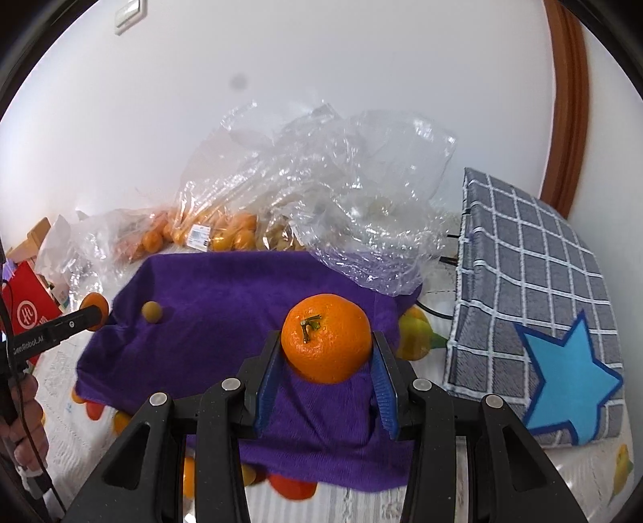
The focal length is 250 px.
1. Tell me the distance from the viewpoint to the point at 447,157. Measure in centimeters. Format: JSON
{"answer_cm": 18.1}
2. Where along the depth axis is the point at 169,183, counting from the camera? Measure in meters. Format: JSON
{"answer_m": 0.422}
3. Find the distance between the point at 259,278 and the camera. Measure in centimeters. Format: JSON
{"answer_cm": 28.3}
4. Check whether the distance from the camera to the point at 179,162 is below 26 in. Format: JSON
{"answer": true}
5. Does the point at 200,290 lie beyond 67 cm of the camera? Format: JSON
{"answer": false}
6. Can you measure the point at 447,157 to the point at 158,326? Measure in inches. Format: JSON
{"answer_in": 13.8}
